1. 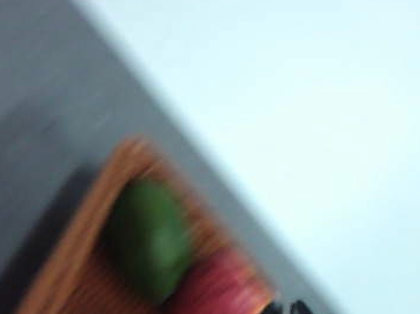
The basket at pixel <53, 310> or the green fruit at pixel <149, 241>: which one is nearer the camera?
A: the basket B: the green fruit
A
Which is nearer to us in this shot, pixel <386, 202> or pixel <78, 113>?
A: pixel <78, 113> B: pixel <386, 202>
A
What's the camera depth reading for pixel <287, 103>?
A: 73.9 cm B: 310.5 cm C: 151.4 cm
A
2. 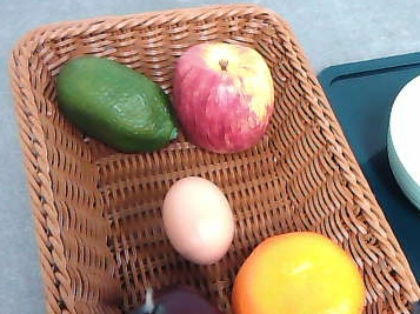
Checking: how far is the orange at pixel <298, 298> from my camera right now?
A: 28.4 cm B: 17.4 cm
A
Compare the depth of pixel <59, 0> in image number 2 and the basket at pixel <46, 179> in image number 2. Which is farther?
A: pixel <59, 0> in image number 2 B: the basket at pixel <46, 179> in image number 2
A
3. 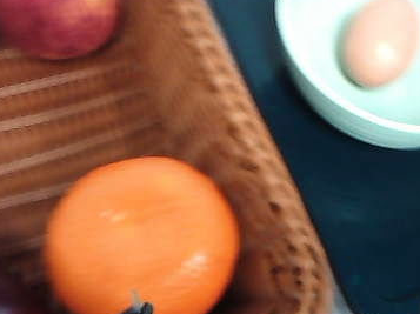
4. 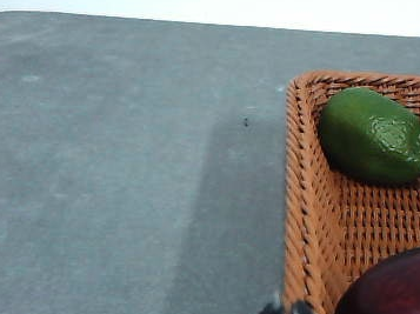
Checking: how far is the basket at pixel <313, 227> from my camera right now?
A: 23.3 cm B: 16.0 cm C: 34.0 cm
A
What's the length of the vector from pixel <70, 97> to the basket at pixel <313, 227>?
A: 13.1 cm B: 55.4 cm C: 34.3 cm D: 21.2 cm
C
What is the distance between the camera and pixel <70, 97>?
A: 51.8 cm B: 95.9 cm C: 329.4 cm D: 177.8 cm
A
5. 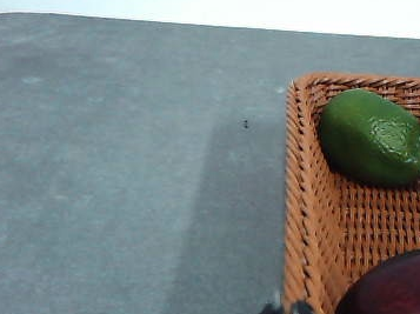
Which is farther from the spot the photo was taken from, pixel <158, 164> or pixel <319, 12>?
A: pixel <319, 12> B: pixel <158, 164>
A
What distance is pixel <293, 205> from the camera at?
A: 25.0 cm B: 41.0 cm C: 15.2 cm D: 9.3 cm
A
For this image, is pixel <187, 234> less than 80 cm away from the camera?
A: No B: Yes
B
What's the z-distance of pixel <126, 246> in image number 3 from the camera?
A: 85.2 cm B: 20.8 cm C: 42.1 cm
B
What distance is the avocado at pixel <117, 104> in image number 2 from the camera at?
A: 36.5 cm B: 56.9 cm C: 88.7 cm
A
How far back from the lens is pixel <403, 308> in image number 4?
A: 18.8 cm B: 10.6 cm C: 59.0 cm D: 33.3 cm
A
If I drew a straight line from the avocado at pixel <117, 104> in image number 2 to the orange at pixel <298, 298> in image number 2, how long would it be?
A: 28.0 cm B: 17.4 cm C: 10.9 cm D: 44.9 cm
B
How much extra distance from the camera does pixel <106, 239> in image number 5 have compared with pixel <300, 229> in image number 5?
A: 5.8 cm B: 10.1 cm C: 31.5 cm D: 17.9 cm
B
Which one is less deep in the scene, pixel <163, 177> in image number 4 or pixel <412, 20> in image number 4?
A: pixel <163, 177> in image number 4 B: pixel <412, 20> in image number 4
A
